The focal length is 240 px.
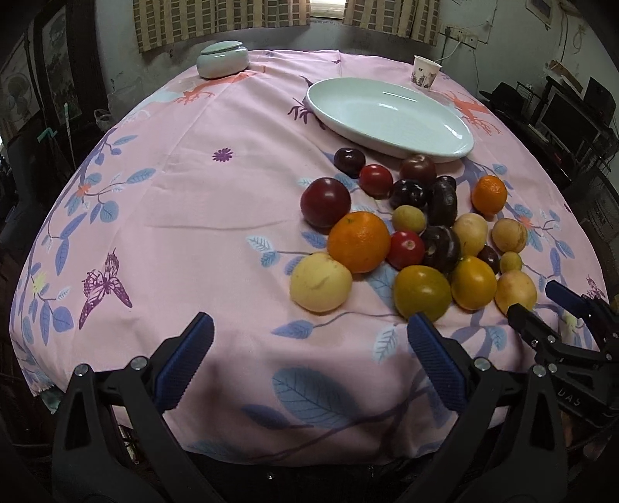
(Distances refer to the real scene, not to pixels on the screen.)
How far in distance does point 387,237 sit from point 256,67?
580 mm

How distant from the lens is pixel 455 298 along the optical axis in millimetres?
154

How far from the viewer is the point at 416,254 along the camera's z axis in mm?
158

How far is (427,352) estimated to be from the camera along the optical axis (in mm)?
85

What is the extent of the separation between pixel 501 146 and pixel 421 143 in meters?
0.223

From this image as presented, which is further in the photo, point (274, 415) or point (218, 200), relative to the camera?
point (218, 200)

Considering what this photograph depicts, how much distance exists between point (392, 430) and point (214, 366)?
0.360 ft

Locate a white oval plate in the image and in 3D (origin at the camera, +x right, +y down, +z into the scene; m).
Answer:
(391,116), at (0.128, -0.201, 0.318)

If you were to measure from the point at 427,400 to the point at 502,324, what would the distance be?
0.327ft

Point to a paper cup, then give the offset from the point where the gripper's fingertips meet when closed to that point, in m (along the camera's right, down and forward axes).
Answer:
[426,72], offset (0.280, -0.447, 0.276)

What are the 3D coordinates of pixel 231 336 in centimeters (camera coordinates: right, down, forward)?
(-4.8, 5.7, 13.5)

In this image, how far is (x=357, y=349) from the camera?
129 mm

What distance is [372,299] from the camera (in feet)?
0.527

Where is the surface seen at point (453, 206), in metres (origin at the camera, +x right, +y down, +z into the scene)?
(0.121, -0.033, 0.171)

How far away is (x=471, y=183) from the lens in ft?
0.810

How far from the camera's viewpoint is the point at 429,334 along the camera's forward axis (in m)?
0.086

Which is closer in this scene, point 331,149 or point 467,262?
point 467,262

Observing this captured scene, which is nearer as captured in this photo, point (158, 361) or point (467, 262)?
point (158, 361)

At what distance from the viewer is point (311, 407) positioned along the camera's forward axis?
0.354 feet

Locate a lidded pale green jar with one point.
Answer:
[223, 59]
